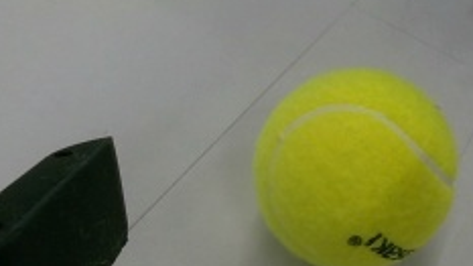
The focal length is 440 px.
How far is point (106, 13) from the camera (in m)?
0.221
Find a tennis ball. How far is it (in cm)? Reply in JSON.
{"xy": [356, 157], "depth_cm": 11.9}
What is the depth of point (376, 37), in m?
0.236
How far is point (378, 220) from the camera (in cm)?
12.2
